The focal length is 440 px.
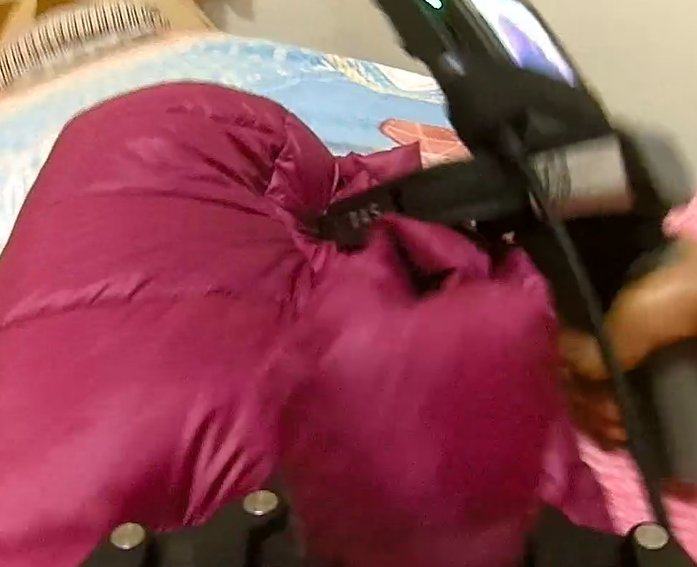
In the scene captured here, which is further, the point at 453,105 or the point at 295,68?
the point at 295,68

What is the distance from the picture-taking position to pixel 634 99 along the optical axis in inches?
38.77

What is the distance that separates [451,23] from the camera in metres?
0.141

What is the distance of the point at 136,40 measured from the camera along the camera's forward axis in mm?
1117

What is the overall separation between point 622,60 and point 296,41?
145.1cm

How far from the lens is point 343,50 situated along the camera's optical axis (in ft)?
6.351

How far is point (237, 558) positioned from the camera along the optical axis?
0.211 ft

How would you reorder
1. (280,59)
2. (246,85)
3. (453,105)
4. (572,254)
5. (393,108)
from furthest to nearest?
1. (280,59)
2. (246,85)
3. (393,108)
4. (453,105)
5. (572,254)

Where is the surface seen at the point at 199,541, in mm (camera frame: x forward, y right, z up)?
(68, -29, -47)

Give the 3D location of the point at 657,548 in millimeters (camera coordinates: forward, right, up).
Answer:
(55, 57, -49)

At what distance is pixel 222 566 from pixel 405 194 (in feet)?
0.421

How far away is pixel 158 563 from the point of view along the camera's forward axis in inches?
2.61

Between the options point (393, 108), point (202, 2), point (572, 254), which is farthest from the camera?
point (202, 2)

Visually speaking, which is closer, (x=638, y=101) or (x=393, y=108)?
(x=393, y=108)

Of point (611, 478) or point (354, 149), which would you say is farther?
point (354, 149)

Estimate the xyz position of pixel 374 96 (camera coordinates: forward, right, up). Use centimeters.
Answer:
(54.5, 3.1, 24.8)

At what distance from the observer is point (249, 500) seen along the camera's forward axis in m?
0.082

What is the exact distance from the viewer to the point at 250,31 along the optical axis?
1708 mm

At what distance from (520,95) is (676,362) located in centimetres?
11.0

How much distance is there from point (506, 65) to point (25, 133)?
2.579 feet

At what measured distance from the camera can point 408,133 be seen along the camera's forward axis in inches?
17.11

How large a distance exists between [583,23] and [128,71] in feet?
4.015

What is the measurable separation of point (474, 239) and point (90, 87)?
0.952 m
